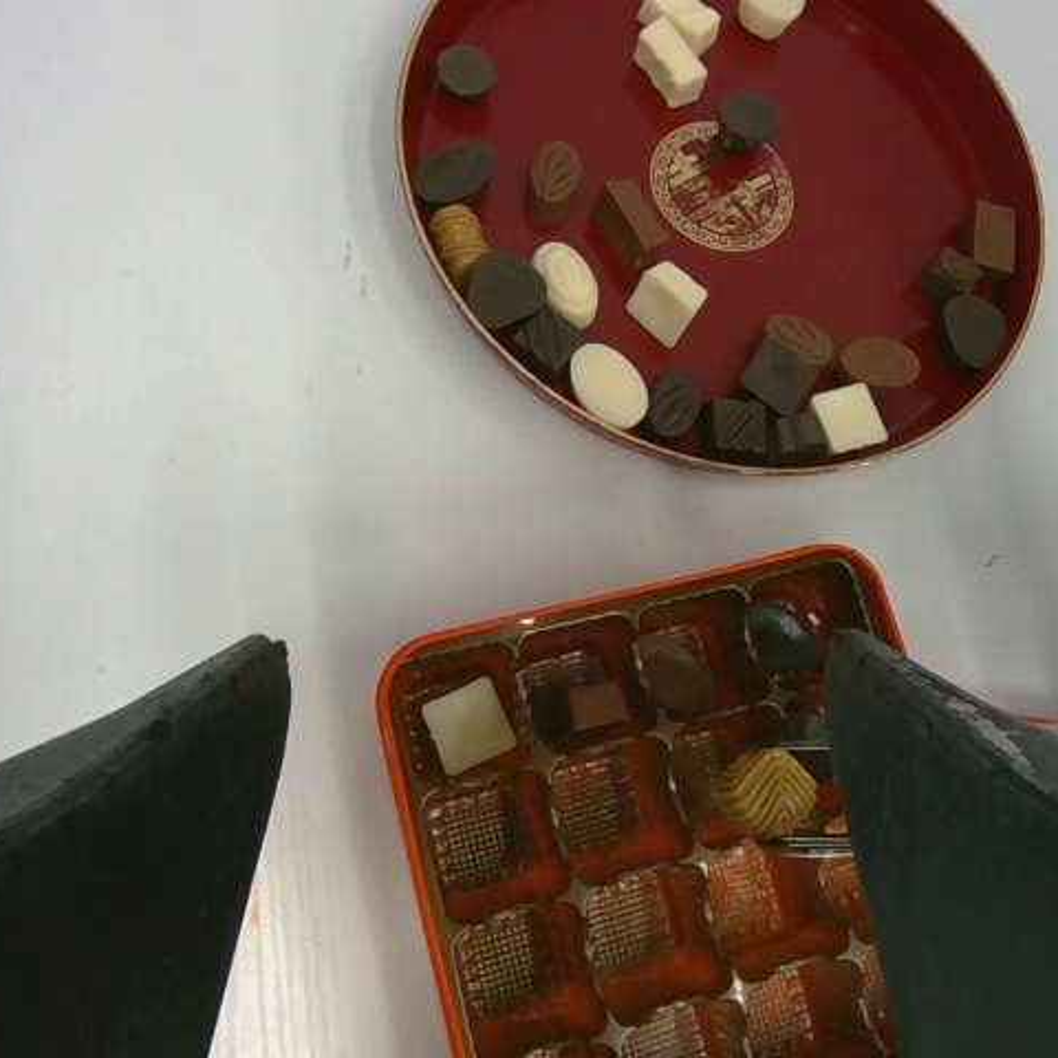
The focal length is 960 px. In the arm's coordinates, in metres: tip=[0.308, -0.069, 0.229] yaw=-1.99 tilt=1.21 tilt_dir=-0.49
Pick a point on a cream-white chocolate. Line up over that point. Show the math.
Cream-white chocolate: pixel (567, 274)
Going straight down, the gripper lands at: (467, 760)
Gap right in the image ≈ 0.039 m
Gap up in the image ≈ 0.200 m
Image right, in the arm's axes = (cos(yaw), sin(yaw)) = (cos(-1.99), sin(-1.99)) = (-0.407, -0.913)
Image up, in the arm's axes = (-sin(yaw), cos(yaw)) = (0.913, -0.407)
Move = gap right × image right + gap up × image up = 0.039 × (-0.407, -0.913) + 0.200 × (0.913, -0.407) = (0.167, -0.117) m
Goal = tip + move = (0.308, -0.069) + (0.167, -0.117) = (0.475, -0.186) m
Distance to move = √(0.167² + (-0.117)²) = 0.204 m
Lined up before moving (within 0.02 m)? 0.204 ≥ 0.02, so no
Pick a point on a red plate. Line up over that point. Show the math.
Red plate: pixel (898, 144)
Going straight down, the gripper lands at: (467, 760)
Gap right in the image ≈ 0.209 m
Gap up in the image ≈ 0.301 m
Image right, in the arm's axes = (cos(yaw), sin(yaw)) = (cos(-1.99), sin(-1.99)) = (-0.407, -0.913)
Image up, in the arm's axes = (-sin(yaw), cos(yaw)) = (0.913, -0.407)
Move = gap right × image right + gap up × image up = 0.209 × (-0.407, -0.913) + 0.301 × (0.913, -0.407) = (0.190, -0.313) m
Goal = tip + move = (0.308, -0.069) + (0.190, -0.313) = (0.498, -0.382) m
Distance to move = √(0.190² + (-0.313)²) = 0.366 m
Lined up before moving (within 0.02 m)? 0.366 ≥ 0.02, so no
